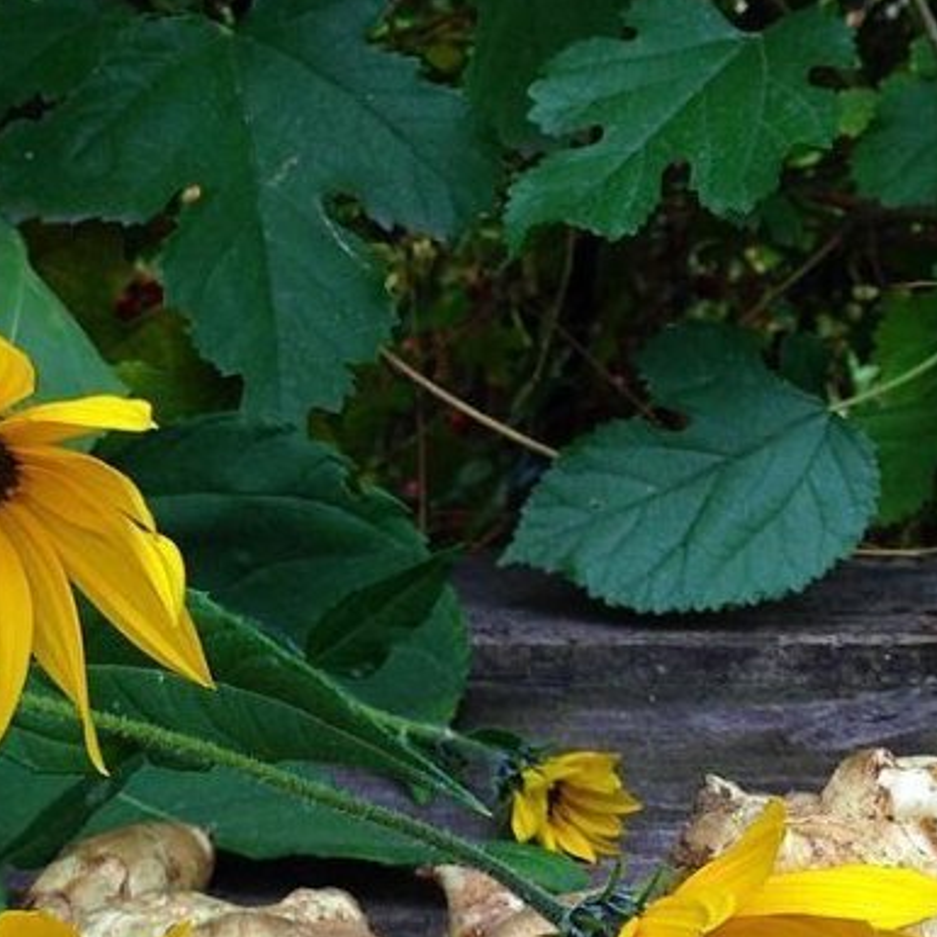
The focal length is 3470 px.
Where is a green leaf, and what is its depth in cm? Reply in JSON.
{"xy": [702, 490], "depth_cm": 72.2}
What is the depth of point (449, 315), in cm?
92.0
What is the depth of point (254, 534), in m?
0.628
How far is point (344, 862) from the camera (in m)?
0.616
